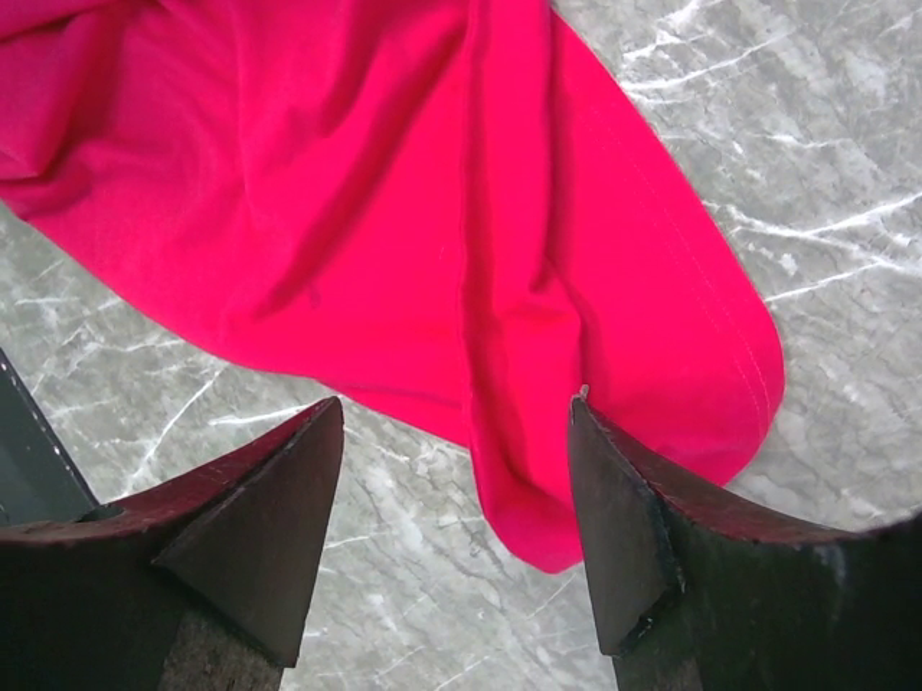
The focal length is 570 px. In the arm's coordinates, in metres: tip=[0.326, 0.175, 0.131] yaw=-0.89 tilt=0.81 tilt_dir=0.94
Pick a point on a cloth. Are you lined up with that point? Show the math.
Cloth: at (411, 205)
Where the gripper would land if lowered straight down: (523, 362)
Offset right in the image ≈ -0.054 m
Offset up in the image ≈ 0.071 m
Image right, in the arm's axes = (cos(yaw), sin(yaw)) = (cos(-0.89), sin(-0.89)) = (0.629, -0.777)
Image up, in the arm's axes = (-sin(yaw), cos(yaw)) = (0.777, 0.629)
Move = offset right × image right + offset up × image up = -0.054 × (0.629, -0.777) + 0.071 × (0.777, 0.629) = (0.021, 0.087) m
Goal = tip + move = (0.326, 0.175) + (0.021, 0.087) = (0.347, 0.262) m
Distance to move = √(0.021² + 0.087²) = 0.089 m
Lined up (within 0.02 m)? 0.089 ≥ 0.02, so no
